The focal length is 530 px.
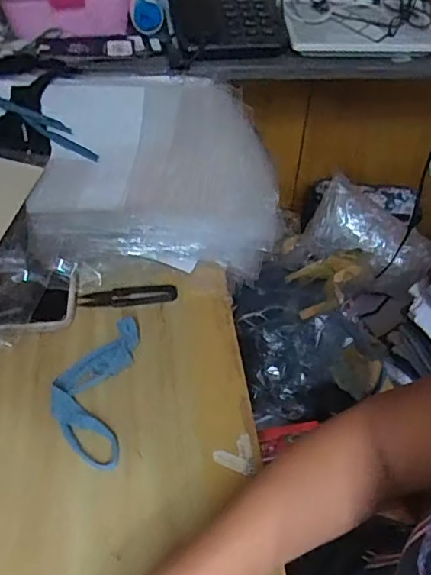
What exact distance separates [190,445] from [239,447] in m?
0.043

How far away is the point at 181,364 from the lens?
0.516 m

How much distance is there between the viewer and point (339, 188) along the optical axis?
100.3cm

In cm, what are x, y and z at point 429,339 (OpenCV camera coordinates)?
(34.4, 8.4, 81.2)

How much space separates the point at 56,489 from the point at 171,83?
48.7cm

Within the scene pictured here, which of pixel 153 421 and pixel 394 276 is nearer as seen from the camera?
pixel 153 421

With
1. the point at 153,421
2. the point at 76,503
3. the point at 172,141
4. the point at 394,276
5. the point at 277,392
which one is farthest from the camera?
the point at 394,276

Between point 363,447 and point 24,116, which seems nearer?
point 363,447

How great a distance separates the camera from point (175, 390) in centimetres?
49.7

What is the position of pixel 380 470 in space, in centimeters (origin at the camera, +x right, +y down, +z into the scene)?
(11.0, 12.2, 33.4)

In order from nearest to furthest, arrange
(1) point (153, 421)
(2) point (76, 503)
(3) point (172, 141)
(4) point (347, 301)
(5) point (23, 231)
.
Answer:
(2) point (76, 503), (1) point (153, 421), (5) point (23, 231), (3) point (172, 141), (4) point (347, 301)

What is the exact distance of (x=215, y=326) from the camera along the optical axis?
0.539 meters

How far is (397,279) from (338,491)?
74.9cm

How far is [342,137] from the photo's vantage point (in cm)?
115.9

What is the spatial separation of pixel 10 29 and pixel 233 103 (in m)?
0.337

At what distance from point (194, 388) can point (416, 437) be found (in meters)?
0.240

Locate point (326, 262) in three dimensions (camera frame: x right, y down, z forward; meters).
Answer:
(0.185, -0.040, 0.866)

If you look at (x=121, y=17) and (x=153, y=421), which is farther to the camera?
(x=121, y=17)

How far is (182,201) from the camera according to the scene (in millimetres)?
573

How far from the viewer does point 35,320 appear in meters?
0.523

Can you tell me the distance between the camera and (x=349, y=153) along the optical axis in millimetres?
1235

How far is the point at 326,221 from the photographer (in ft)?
3.281

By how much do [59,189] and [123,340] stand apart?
0.185 meters
